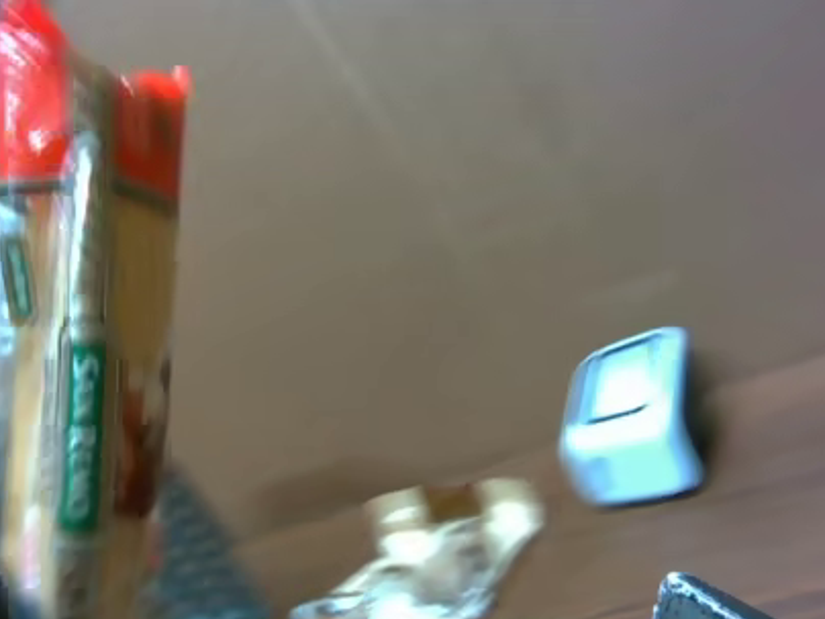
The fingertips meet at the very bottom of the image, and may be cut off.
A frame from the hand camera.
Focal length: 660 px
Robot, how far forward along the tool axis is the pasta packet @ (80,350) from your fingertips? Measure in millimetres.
135 millimetres.
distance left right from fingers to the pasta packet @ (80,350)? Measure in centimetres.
For the pasta packet @ (80,350): 8.6 centimetres left.
